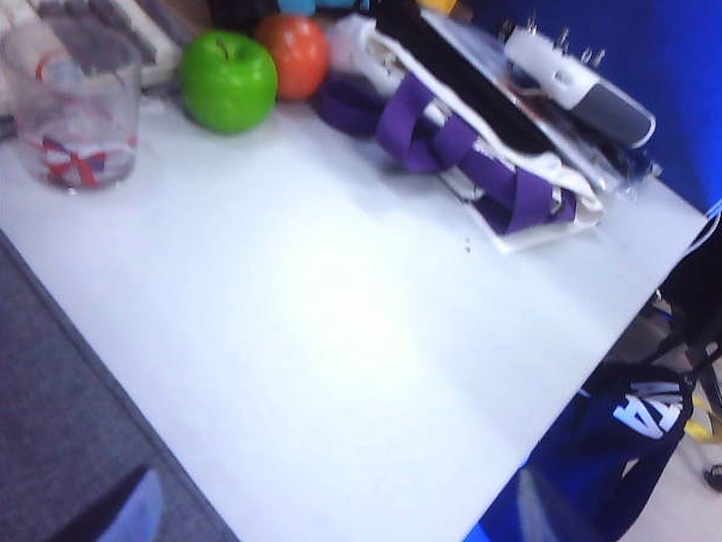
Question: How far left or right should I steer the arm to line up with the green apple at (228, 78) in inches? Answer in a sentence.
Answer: Measured left/right from the fingertips, the green apple at (228, 78) sits 4.8 in left.

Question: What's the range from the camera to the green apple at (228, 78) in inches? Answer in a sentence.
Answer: Seen from the camera, the green apple at (228, 78) lies at a depth of 17.0 in.

